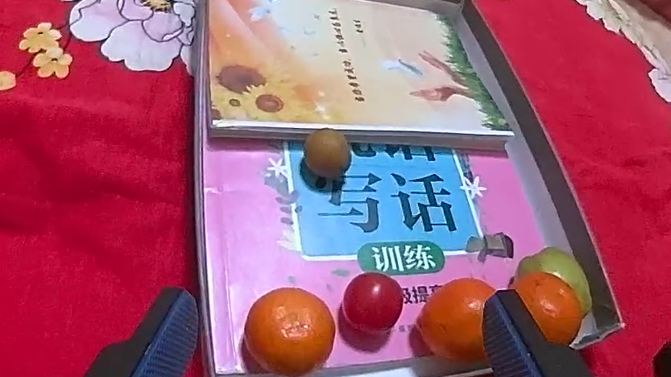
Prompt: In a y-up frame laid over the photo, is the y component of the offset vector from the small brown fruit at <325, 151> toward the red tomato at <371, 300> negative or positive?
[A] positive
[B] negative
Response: [B] negative

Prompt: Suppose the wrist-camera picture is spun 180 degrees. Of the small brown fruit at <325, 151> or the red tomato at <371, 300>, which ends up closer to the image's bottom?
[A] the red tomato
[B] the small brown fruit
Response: [B] the small brown fruit

